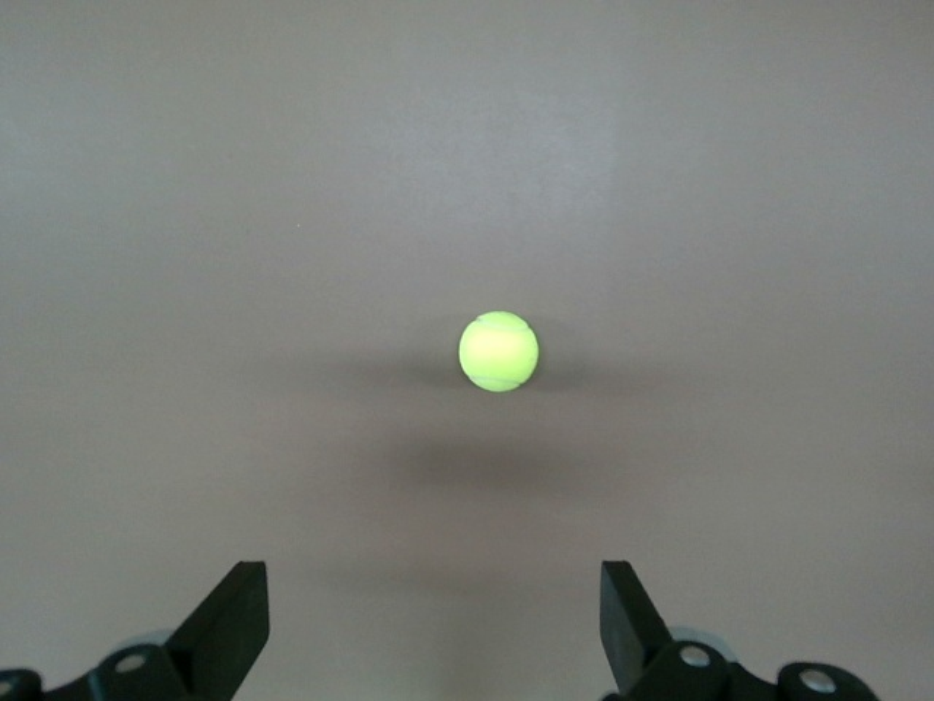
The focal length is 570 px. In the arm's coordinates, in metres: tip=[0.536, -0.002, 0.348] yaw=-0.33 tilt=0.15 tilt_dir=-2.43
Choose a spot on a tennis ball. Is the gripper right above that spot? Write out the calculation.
Tennis ball: at (499, 351)
Where the gripper would land: (487, 353)
Gap right in the image ≈ 0.010 m
Gap up in the image ≈ 0.002 m
Image right, in the arm's axes = (cos(yaw), sin(yaw)) = (cos(-0.33), sin(-0.33)) = (0.946, -0.324)
Image up, in the arm's axes = (-sin(yaw), cos(yaw)) = (0.324, 0.946)
Move = gap right × image right + gap up × image up = 0.010 × (0.946, -0.324) + 0.002 × (0.324, 0.946) = (0.010, -0.001) m
Target = tip + move = (0.536, -0.002) + (0.010, -0.001) = (0.546, -0.003) m
Distance to move = √(0.010² + (-0.001)²) = 0.010 m
Lined up (within 0.02 m)? 0.010 < 0.02, so yes
